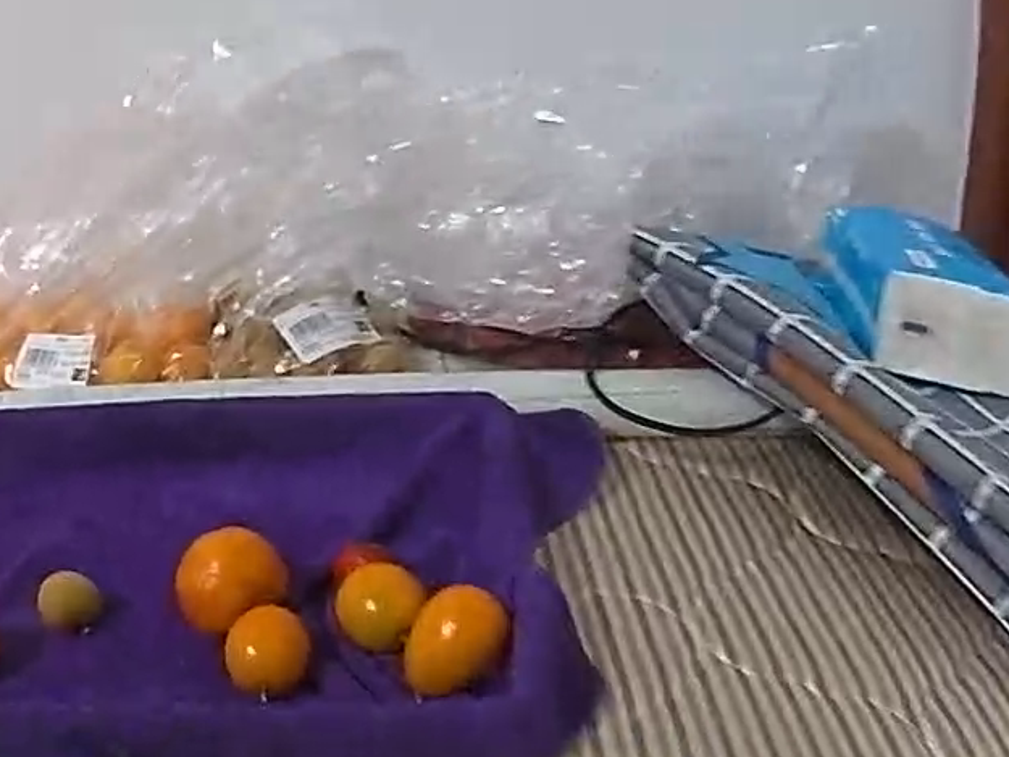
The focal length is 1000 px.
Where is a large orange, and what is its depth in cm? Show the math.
Location: (233, 567)
Edges: (179, 606), (273, 547)
Span in the image = √((273 − 179)² + (606 − 547)²) = 111 px
True span ≈ 4.3 cm
Distance from the camera = focal length × true span / span in the image = 1000 × 4.3 / 111 = 38.7 cm
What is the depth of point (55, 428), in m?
0.486
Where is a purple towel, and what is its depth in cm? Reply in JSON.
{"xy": [456, 488], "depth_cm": 44.1}
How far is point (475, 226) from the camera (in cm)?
54.8
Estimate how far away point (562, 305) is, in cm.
49.3
